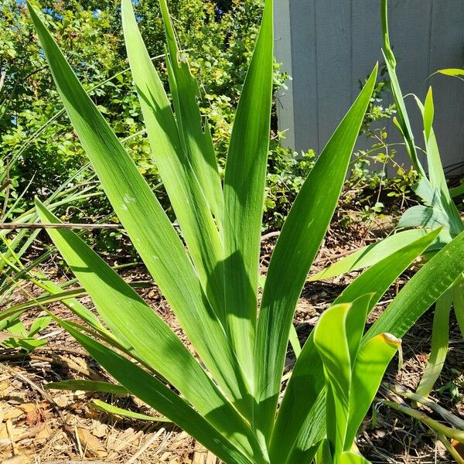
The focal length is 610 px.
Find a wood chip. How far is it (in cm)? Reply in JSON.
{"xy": [90, 444], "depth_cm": 78.5}
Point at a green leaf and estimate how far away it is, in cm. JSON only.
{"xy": [301, 254], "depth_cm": 59.1}
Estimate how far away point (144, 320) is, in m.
0.58
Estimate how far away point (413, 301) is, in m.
0.56
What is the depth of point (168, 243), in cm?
59.3
